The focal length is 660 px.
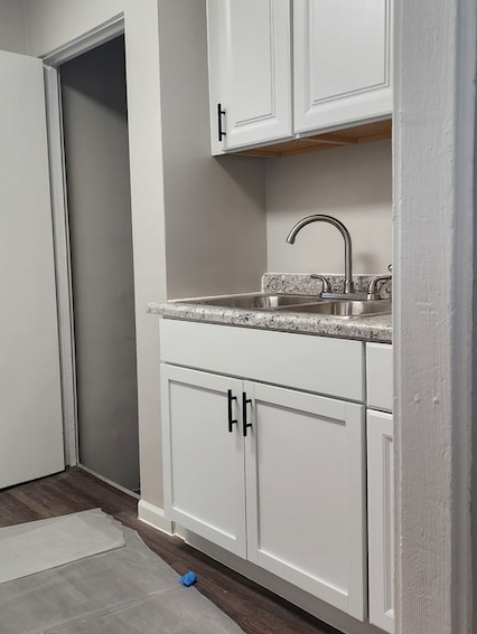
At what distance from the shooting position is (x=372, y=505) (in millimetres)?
1619

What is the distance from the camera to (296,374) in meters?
1.80

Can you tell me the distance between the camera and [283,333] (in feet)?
6.00

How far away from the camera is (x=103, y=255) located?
11.0ft

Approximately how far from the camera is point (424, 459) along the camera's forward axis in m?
0.97

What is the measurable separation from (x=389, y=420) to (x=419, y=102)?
853 mm

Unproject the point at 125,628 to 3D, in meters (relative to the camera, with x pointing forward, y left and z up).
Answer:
(1.87, 0.32, -0.89)

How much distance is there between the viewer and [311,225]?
8.34 feet

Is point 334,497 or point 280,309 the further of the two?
point 280,309

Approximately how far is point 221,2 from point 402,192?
1728mm

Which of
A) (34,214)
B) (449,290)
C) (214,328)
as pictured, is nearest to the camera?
(449,290)

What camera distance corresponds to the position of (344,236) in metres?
2.26

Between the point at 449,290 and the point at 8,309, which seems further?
the point at 8,309

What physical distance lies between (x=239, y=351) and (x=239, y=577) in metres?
0.77

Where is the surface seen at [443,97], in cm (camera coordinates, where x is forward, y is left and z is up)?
(90, -28, 30)

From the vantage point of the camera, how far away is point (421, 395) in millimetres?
964

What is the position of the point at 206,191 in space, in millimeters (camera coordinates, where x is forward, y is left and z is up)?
(2503, 123, 480)

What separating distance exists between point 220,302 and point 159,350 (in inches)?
11.5

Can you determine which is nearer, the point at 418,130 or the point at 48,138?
the point at 418,130

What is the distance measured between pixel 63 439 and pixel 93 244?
991mm

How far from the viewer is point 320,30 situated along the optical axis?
2.04 m

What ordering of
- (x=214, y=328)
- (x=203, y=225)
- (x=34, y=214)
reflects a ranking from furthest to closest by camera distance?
(x=34, y=214) > (x=203, y=225) > (x=214, y=328)

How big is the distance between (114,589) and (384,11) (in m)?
1.92
